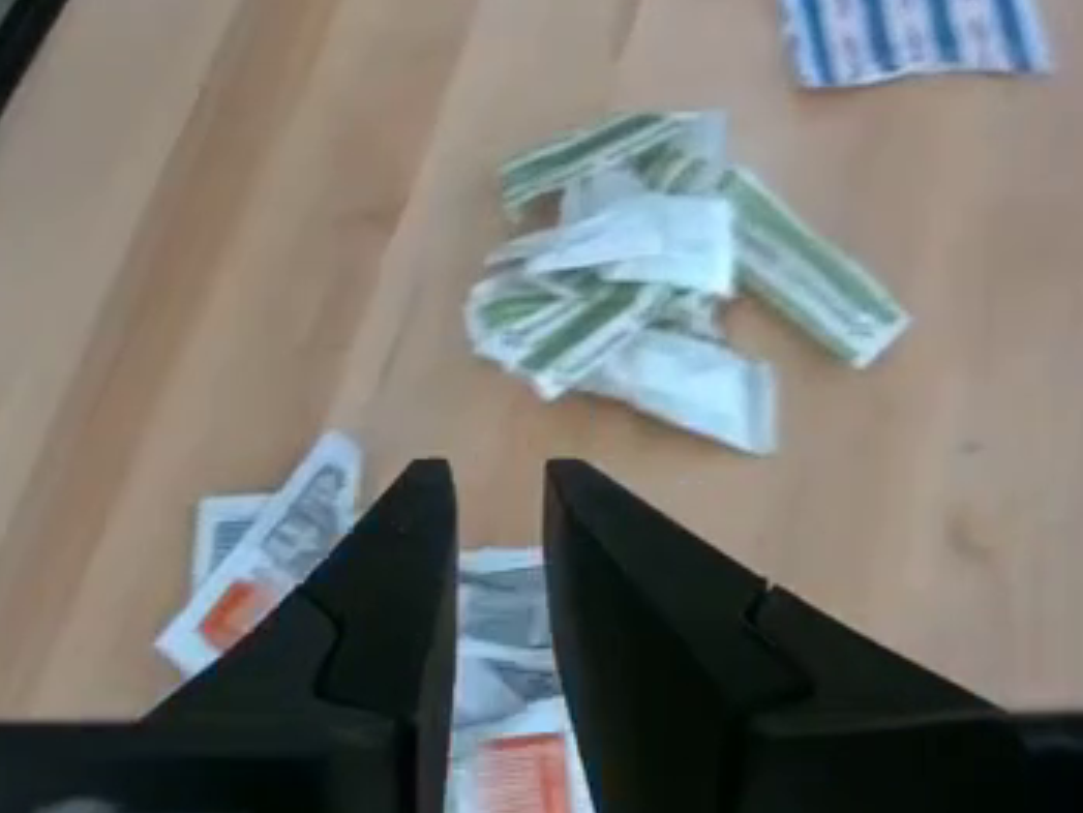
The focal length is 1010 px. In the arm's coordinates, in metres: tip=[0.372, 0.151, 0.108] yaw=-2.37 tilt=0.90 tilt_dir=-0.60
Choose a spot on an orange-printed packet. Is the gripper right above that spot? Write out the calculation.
Orange-printed packet: pixel (510, 789)
Where the gripper would land: (613, 696)
Gap right in the picture ≈ -0.020 m
Gap up in the picture ≈ -0.018 m
Picture right, in the arm's axes = (cos(yaw), sin(yaw)) = (cos(-2.37), sin(-2.37)) = (-0.717, -0.697)
Picture up, in the arm's axes = (-sin(yaw), cos(yaw)) = (0.697, -0.717)
Move = gap right × picture right + gap up × picture up = -0.020 × (-0.717, -0.697) + (-0.018) × (0.697, -0.717) = (0.002, 0.027) m
New position = tip + move = (0.372, 0.151) + (0.002, 0.027) = (0.374, 0.178) m
Distance to move = √(0.002² + 0.027²) = 0.027 m
Lined up (within 0.02 m)? 0.027 ≥ 0.02, so no
